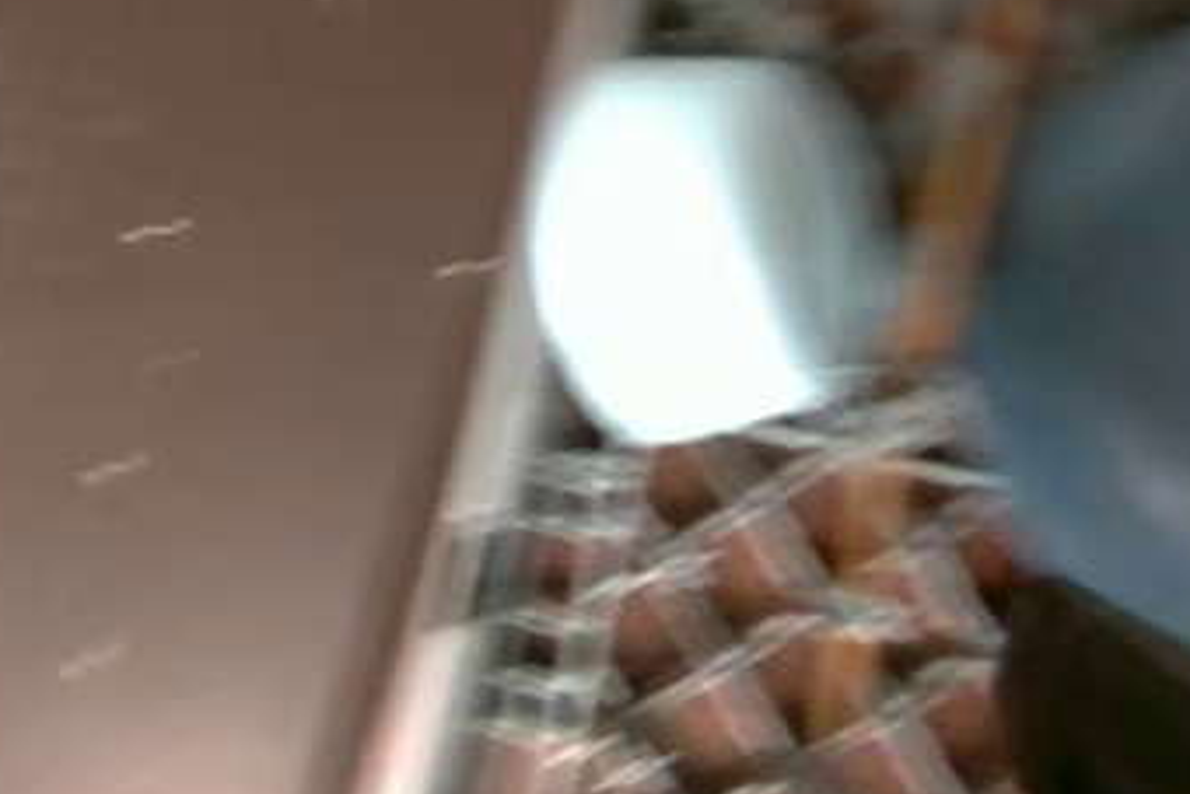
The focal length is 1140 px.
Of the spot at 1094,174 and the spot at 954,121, the spot at 954,121 is lower.
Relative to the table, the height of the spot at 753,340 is 12 centimetres.
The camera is 42 centimetres above the table.
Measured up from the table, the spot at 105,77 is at 0 centimetres.
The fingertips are 32 centimetres off the table.
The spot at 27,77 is 0 centimetres above the table.
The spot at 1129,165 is 11 centimetres above the table.
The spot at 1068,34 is 2 centimetres above the table.
